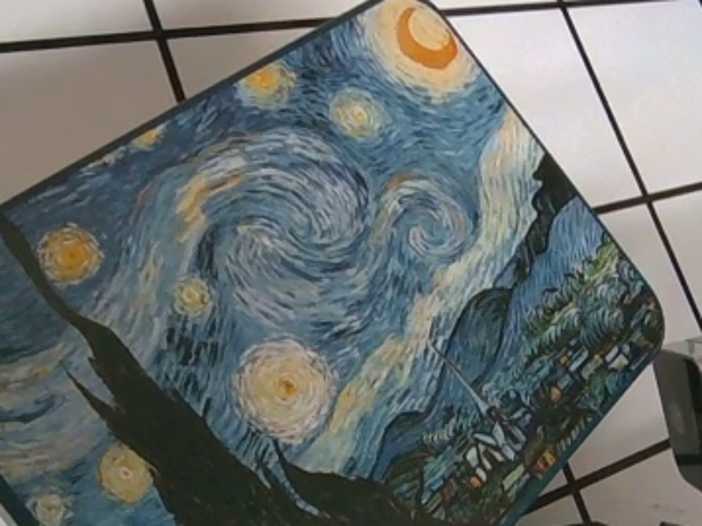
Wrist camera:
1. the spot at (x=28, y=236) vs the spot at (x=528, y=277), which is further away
the spot at (x=528, y=277)
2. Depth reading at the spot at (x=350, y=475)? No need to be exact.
17 cm
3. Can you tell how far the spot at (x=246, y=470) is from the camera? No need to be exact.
16 cm
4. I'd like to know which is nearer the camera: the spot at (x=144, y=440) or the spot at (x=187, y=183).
the spot at (x=144, y=440)
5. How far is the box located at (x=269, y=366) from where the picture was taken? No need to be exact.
17 cm
